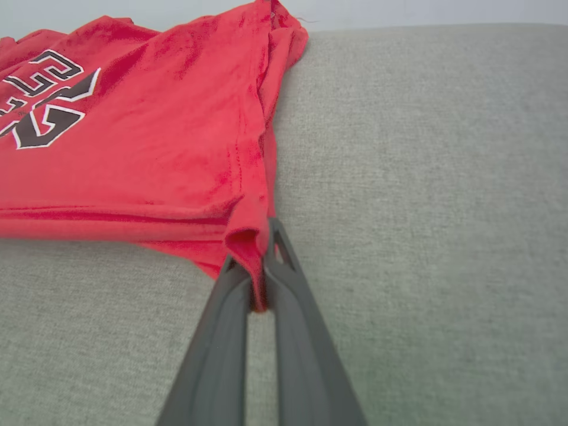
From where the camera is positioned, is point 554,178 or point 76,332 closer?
point 76,332

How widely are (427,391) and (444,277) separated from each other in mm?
48

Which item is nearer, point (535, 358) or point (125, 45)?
point (535, 358)

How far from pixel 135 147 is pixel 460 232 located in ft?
0.637

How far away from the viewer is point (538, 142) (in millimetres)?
175

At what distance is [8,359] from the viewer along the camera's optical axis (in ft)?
0.397

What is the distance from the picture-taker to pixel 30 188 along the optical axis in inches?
6.37

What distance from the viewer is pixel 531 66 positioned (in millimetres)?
221

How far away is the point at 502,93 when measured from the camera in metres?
0.202

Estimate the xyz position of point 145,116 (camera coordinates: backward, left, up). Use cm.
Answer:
(-20.0, 10.1, 7.1)

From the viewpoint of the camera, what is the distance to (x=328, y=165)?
172 mm

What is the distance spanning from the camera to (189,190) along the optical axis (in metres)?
0.157

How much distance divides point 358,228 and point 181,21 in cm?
44.9

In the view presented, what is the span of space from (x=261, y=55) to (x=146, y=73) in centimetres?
9.7

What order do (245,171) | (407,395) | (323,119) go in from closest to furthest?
(407,395), (245,171), (323,119)

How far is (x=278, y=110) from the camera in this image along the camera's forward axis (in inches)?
8.04

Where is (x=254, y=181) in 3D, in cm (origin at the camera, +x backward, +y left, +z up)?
(-15.5, 1.6, 1.7)

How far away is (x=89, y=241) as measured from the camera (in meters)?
0.151

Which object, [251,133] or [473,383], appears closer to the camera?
[473,383]

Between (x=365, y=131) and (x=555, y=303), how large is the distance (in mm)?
125

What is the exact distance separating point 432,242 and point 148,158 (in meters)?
0.166

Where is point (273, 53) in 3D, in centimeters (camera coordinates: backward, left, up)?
(-22.7, 0.9, 12.7)

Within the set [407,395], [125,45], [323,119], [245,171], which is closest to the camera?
[407,395]
